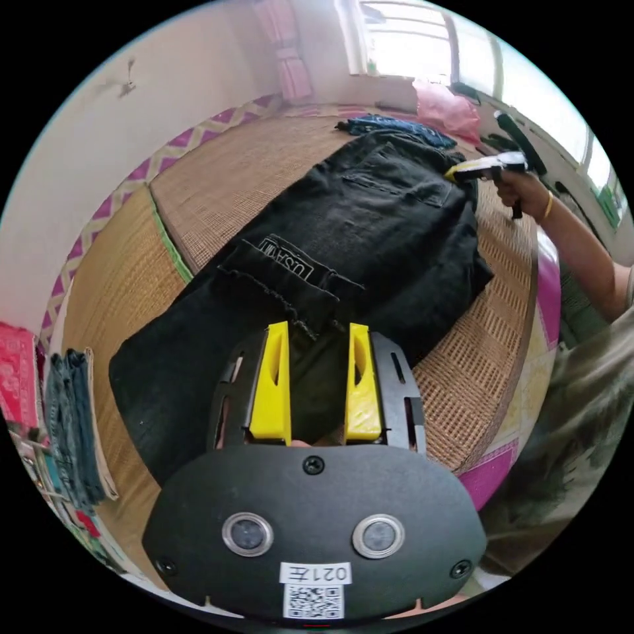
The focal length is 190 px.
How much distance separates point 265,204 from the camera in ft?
1.36

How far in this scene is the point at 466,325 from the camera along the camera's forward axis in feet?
0.82

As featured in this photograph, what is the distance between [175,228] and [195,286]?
35.3 cm

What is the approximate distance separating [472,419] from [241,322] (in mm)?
379

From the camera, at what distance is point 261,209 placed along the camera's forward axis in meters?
0.41

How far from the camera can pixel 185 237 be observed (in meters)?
0.42

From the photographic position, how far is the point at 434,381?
0.748 feet

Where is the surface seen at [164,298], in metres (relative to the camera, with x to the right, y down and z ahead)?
(-0.355, -0.058, 0.341)

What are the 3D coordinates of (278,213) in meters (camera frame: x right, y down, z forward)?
(-0.086, -0.233, 0.352)

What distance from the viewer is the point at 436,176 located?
1.260 ft

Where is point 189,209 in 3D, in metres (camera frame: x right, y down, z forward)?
(-0.460, -0.406, 0.492)

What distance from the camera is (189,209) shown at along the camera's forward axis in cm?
49.1

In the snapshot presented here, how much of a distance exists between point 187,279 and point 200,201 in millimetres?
387

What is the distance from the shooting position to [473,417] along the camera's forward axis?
0.654 ft

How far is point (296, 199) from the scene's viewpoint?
14.22 inches

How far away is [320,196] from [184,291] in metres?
0.36
